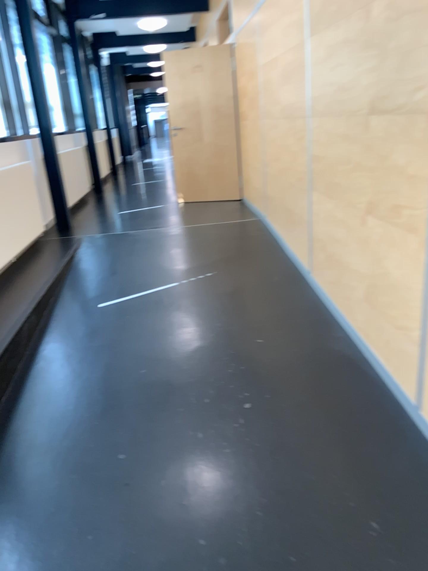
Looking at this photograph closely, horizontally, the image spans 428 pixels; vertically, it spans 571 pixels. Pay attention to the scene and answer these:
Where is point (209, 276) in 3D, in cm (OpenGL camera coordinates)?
(-3, 2, -394)

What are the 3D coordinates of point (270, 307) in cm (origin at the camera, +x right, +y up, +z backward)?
(40, -20, -333)

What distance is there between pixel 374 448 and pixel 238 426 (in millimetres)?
611

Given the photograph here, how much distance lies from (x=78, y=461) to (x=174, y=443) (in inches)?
16.9

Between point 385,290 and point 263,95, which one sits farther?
point 263,95

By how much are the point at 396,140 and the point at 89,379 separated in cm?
200

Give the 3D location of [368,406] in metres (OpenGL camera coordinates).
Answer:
(0.76, -0.62, -2.30)

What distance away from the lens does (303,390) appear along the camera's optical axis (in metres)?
2.45

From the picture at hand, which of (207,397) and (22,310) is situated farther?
(22,310)

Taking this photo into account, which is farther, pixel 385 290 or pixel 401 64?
pixel 385 290

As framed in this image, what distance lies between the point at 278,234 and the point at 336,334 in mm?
1783

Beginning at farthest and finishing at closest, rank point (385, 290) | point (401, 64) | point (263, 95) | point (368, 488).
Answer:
point (263, 95) > point (385, 290) > point (401, 64) > point (368, 488)

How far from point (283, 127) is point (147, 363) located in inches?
93.3

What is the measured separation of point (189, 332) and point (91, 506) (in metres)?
1.38

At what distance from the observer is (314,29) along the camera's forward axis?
9.84 feet

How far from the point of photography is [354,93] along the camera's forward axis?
2.48m

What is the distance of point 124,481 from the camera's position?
6.46 feet

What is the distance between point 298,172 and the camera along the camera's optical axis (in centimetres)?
362

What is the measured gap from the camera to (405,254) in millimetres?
2094

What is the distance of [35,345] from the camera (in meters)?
3.03

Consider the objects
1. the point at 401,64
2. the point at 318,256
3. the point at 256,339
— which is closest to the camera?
the point at 401,64

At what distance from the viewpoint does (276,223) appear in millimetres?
4551

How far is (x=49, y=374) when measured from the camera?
273 centimetres
